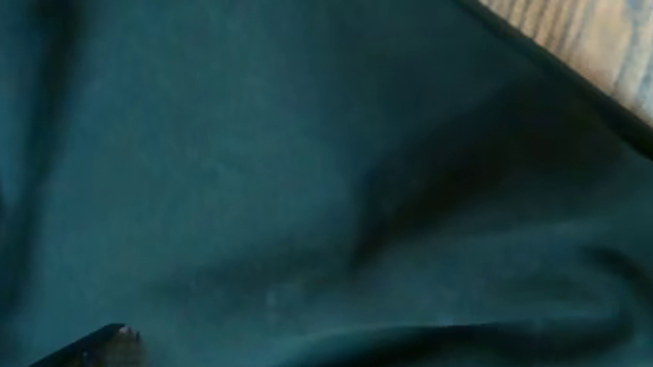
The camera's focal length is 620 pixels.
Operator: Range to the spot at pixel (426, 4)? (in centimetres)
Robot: 14.0 cm.
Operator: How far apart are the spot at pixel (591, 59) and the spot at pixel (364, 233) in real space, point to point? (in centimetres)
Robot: 7.6 cm.
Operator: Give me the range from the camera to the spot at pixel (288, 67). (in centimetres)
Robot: 15.9 cm.
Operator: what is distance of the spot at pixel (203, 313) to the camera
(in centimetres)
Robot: 19.9 cm.
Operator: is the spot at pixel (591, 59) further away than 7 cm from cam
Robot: Yes.
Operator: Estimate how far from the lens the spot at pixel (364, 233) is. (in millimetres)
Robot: 172 mm.
